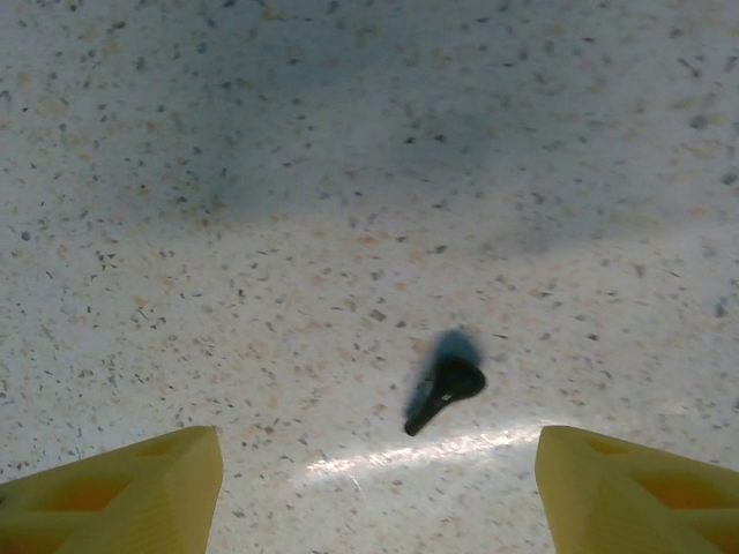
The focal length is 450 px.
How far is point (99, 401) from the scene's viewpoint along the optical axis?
0.165 m

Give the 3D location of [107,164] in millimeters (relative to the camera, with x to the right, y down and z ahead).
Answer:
(-83, -37, 141)

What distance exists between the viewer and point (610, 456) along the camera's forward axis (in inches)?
2.96

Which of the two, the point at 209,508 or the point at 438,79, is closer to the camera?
the point at 209,508

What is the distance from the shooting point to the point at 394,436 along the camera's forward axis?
0.152 metres

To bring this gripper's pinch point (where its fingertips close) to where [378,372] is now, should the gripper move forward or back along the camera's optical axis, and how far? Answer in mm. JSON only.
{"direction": "forward", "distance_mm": 54}

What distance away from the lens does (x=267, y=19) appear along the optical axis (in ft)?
0.404

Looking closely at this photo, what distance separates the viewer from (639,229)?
0.125m

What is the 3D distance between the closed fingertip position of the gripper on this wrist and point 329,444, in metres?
0.069

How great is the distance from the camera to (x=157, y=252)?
14.6 cm

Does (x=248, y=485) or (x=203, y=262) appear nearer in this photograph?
(x=203, y=262)

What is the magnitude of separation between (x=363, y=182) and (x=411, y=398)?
71 mm

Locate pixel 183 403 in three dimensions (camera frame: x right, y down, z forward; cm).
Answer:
(-6.7, 4.3, 16.0)

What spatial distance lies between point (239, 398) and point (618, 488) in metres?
0.123

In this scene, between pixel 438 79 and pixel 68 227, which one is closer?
pixel 438 79

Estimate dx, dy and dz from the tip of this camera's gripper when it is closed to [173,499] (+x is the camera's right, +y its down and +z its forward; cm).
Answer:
(-3.4, 0.2, -1.9)

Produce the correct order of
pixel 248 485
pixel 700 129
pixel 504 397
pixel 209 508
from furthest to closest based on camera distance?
pixel 248 485
pixel 504 397
pixel 700 129
pixel 209 508

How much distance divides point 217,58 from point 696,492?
0.147m

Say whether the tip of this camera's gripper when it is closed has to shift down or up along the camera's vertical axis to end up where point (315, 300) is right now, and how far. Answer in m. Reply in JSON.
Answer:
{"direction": "up", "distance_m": 0.029}

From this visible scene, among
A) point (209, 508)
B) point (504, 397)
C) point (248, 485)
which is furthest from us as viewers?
point (248, 485)

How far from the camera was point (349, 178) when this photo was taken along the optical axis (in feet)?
0.432

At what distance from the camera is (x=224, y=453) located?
164 mm

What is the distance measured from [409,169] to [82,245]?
11.1 centimetres

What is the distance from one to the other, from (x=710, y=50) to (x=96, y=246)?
7.29 inches

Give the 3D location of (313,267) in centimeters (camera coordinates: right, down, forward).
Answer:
(-1.8, -0.4, 14.0)

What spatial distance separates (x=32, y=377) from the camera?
167 millimetres

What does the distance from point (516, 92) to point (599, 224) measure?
0.141ft
